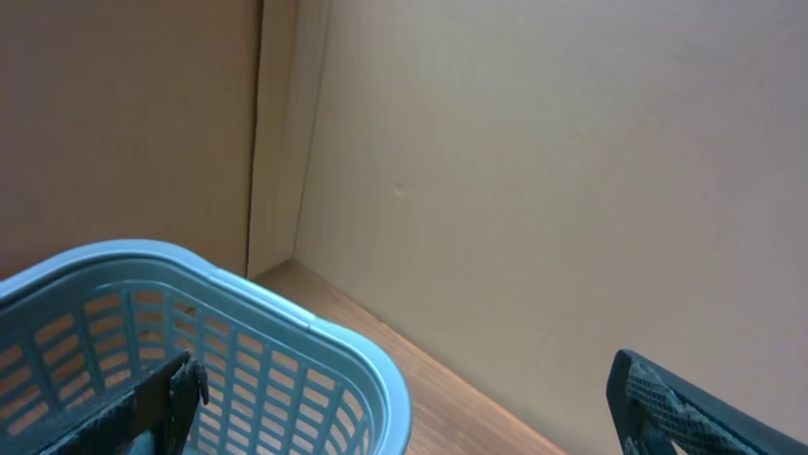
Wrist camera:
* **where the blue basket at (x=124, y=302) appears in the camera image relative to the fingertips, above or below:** above
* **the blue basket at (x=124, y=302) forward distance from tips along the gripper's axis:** 8.6 inches
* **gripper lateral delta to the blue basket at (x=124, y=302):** 9.6 inches to the left
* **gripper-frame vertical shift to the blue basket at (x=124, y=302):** 5.6 inches down
